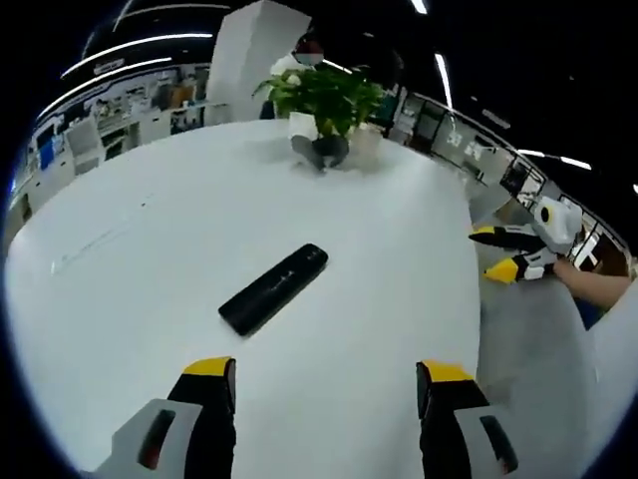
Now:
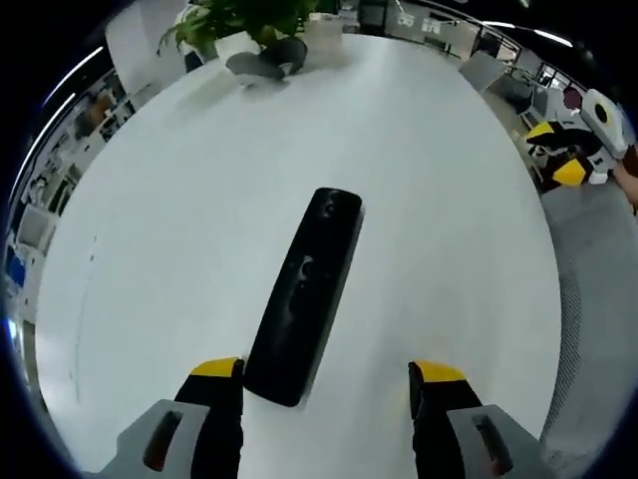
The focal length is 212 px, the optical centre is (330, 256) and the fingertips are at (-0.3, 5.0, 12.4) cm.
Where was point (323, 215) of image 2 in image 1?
[306, 256]
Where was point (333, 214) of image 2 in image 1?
[312, 258]
